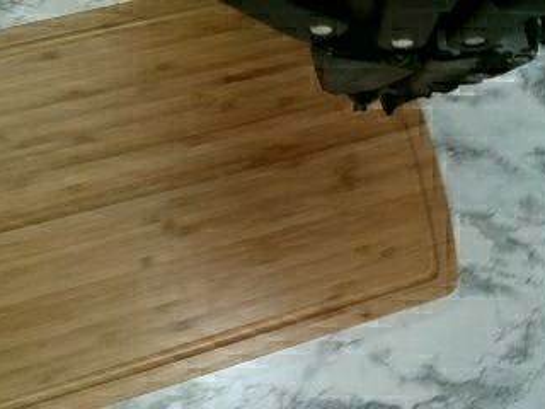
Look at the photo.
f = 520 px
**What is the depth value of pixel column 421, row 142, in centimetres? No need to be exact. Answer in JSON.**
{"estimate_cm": 43}

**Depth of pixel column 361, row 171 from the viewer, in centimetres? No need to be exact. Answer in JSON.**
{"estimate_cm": 42}

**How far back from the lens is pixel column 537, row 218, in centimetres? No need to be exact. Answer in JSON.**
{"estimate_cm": 44}

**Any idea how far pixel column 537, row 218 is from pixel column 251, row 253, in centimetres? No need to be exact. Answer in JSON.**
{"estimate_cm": 25}

